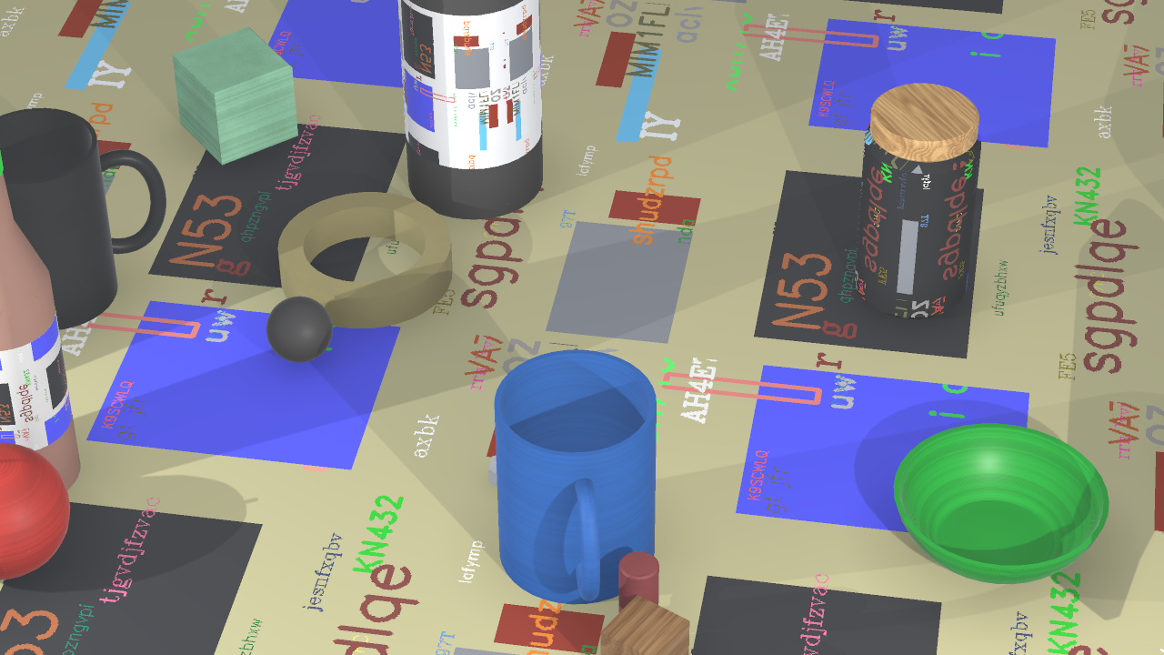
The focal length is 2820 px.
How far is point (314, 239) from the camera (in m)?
1.767
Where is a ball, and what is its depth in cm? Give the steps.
Position in the image: (299, 329)
Edges: (266, 329), (332, 329)
Size in pixels = 332 - 266 = 66 px
Physical size: about 3.9 cm
Depth = focal length * physical size / size in pixels = 2820 * 3.9 / 66 = 166.6 cm
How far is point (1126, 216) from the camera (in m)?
1.802
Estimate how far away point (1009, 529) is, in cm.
157.3
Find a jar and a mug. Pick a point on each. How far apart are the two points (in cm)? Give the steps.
Jar: pixel (918, 200), depth: about 165.9 cm
Mug: pixel (574, 494), depth: about 148.4 cm
Offset in the image plane: about 25.9 cm
Depth offset = 165.9 - 148.4 = 17.5 cm
Total distance = sqrt(offset in the image plane^2 + depth offset^2) = sqrt(25.9^2 + 17.5^2) = 31.3 cm
